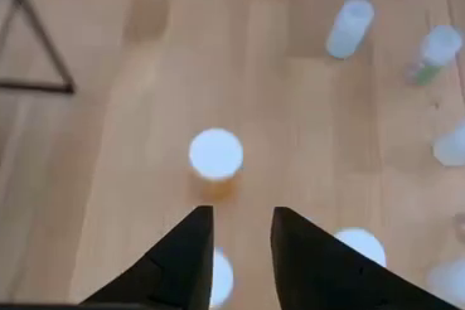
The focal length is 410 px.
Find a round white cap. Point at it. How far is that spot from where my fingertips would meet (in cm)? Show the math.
Where the fingertips would meet: pixel (244, 226), depth ≈ 11.0 cm
Round white cap: pixel (223, 271), depth ≈ 30.2 cm
Forward = object depth - fingertip depth = 30.2 - 11.0 = 19.2 cm
Right of the fingertips ≈ 0.3 cm
Down from the fingertips ≈ 6.7 cm
Distance = √(forward² + right² + down²) = √(19.2² + 0.3² + 6.7²) = 20.3 cm
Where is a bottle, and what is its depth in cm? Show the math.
Pixel: (355, 17)
Edges: (335, 20), (364, 34)
Size in pixels = √((364 - 335)² + (34 - 20)²) = 32 px
Physical size ≈ 3.2 cm
Depth = focal length × physical size / size in pixels = 410 × 3.2 / 32 = 41.0 cm
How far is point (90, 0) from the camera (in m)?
0.481
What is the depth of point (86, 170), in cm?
40.1
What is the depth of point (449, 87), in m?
0.443
